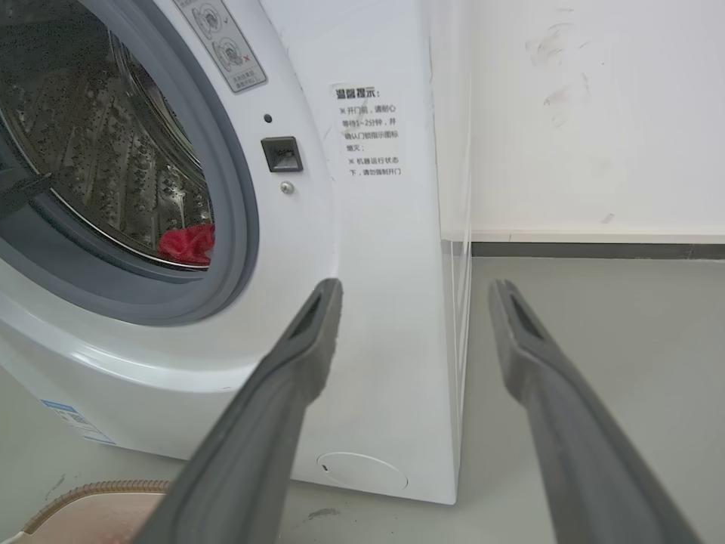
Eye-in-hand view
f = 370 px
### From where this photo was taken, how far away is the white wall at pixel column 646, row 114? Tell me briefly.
Maybe 24.6 inches.

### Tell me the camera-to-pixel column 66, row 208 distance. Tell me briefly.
Its depth is about 18.3 inches.

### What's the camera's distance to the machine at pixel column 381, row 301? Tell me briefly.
I'd estimate 10.6 inches.

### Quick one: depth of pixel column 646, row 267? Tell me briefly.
The depth is 29.9 inches.

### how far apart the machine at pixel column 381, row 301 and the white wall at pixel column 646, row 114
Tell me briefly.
Somewhere around 27.8 inches.

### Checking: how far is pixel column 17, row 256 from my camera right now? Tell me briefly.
15.8 inches.

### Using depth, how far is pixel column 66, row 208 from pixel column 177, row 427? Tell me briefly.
The distance is about 11.8 inches.

